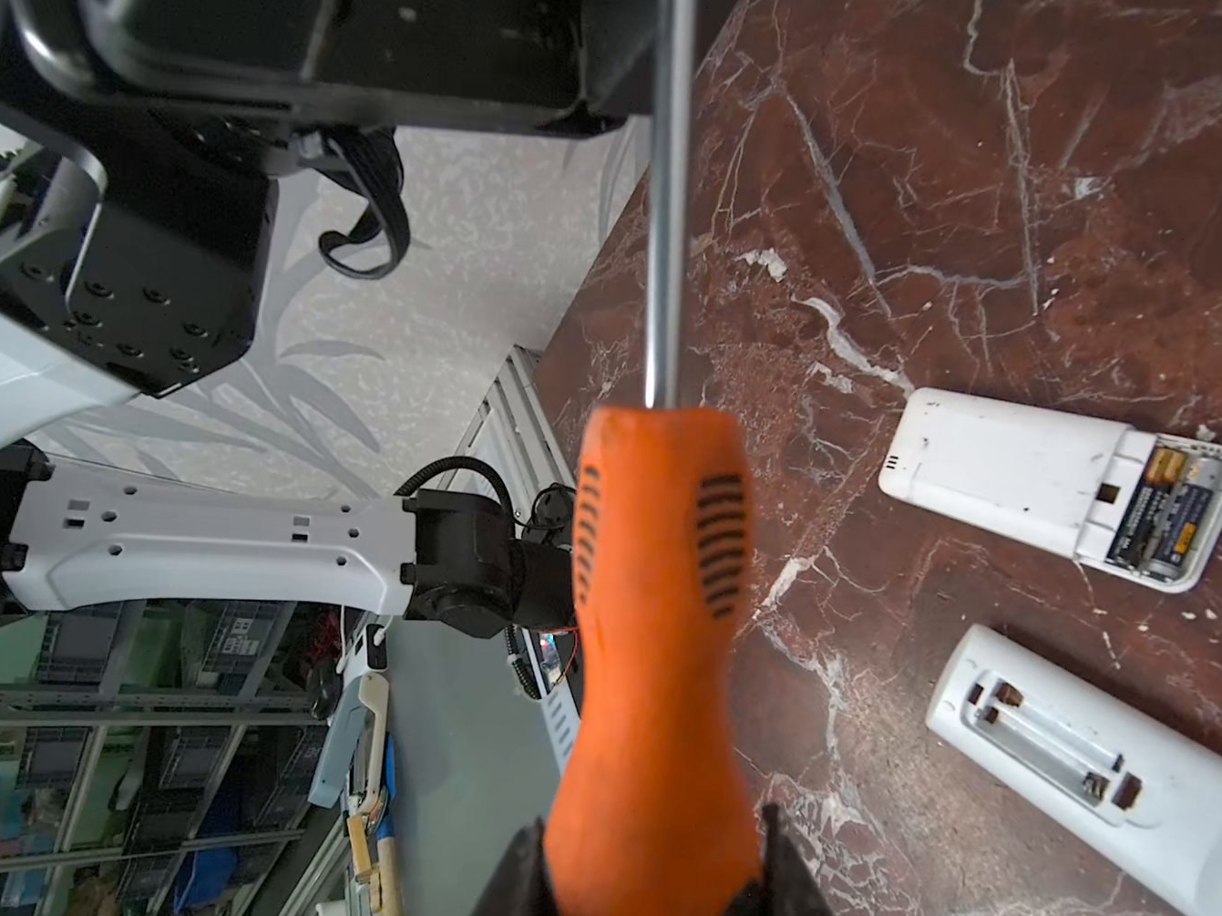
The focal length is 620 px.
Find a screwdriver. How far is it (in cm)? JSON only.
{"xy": [652, 830], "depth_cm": 7.2}
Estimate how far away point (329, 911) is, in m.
0.726
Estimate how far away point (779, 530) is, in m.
0.378
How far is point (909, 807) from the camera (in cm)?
28.9
